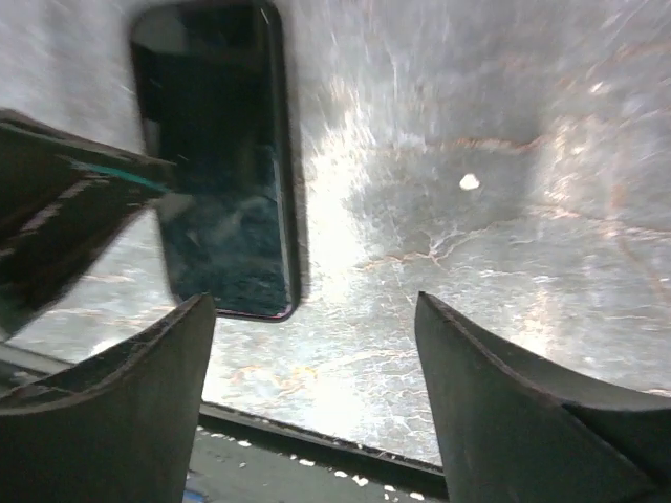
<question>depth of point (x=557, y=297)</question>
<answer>7.6 in</answer>
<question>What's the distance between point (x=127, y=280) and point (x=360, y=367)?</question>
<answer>5.8 in</answer>
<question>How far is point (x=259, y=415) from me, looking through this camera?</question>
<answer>10.5 in</answer>
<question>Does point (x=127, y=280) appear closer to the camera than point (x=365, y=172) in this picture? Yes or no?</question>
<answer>no</answer>
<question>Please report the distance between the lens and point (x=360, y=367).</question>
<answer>9.2 in</answer>
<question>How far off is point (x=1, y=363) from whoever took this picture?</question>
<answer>13.2 in</answer>
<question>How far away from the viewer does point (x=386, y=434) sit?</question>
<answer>9.6 in</answer>
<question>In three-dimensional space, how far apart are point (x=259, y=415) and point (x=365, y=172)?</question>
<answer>6.3 in</answer>
